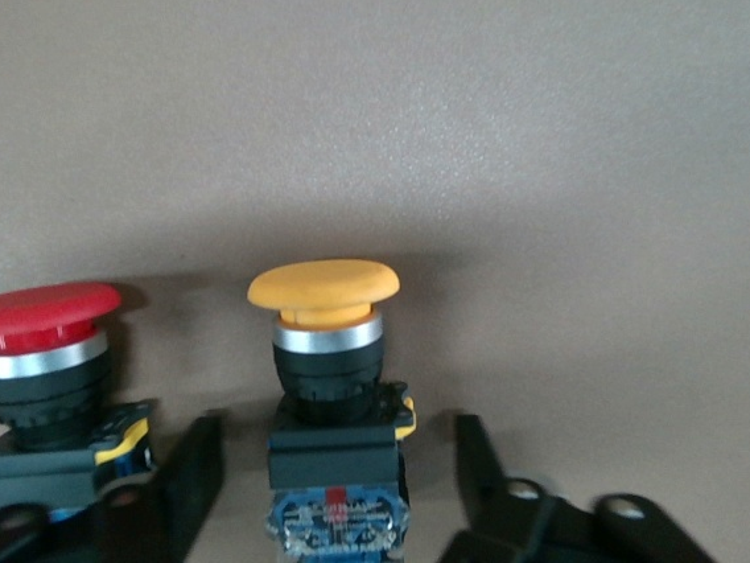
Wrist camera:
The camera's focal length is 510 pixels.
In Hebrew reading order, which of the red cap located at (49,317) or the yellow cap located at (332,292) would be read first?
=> The yellow cap.
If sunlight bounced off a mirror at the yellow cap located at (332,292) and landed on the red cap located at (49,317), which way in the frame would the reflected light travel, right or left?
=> Left.
